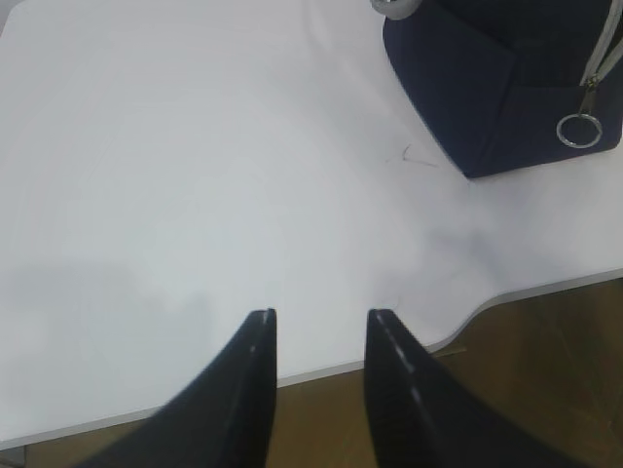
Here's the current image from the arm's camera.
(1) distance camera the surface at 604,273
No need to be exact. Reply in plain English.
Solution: From where the picture was taken, the surface at 604,273 is about 39 cm away.
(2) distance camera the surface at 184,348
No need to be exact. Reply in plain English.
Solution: From where the picture was taken, the surface at 184,348 is about 37 cm away.
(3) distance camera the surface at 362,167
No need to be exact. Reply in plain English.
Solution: From where the picture was taken, the surface at 362,167 is about 47 cm away.
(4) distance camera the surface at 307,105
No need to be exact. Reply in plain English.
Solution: From where the picture was taken, the surface at 307,105 is about 53 cm away.
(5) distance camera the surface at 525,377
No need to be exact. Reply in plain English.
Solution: From where the picture was taken, the surface at 525,377 is about 104 cm away.
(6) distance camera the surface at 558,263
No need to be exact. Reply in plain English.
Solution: From where the picture was taken, the surface at 558,263 is about 39 cm away.
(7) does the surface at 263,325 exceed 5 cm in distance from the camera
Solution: Yes
